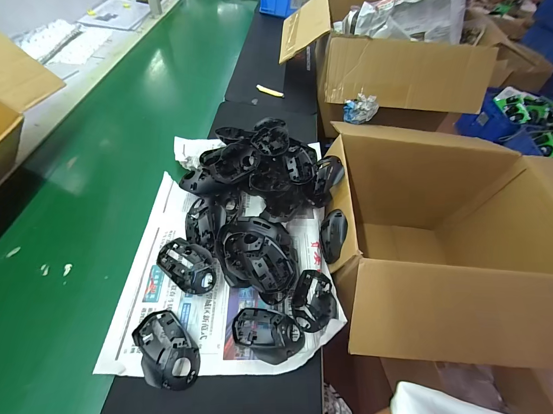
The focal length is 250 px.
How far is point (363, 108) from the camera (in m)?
0.751
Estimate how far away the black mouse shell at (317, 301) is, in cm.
44.4
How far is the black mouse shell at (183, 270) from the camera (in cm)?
44.5
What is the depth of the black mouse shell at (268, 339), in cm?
40.6
